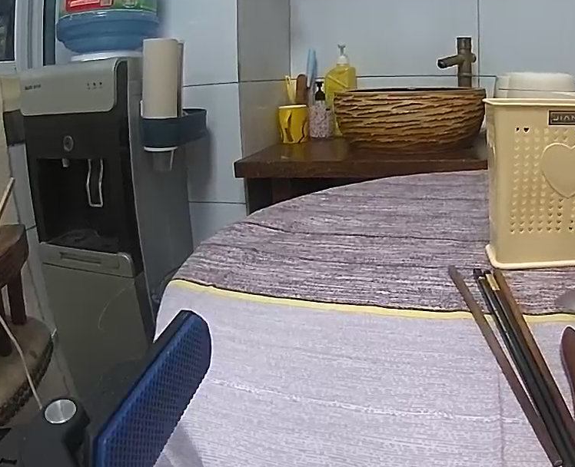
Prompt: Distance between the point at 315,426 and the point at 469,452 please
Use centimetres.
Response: 8 centimetres

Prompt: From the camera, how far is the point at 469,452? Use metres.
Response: 0.21 metres

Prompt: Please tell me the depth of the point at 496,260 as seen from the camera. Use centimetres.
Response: 41 centimetres

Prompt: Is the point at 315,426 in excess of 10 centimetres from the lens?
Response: yes

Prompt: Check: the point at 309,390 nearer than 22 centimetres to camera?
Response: no

